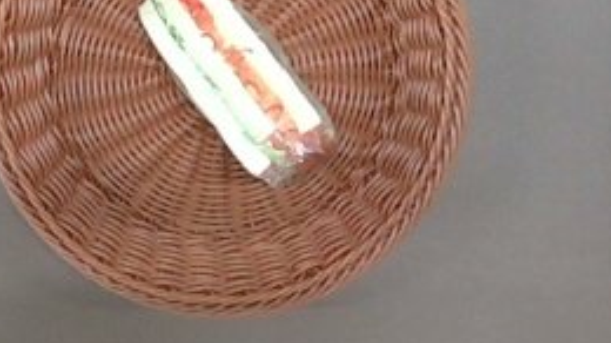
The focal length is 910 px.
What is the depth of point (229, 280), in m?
0.583
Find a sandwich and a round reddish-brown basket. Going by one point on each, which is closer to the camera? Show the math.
Sandwich: at (233, 74), depth ≈ 49.5 cm
Round reddish-brown basket: at (78, 144), depth ≈ 59.1 cm
Depths: 49.5 < 59.1
Answer: sandwich
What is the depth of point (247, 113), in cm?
48.1
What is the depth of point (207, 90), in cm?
49.8
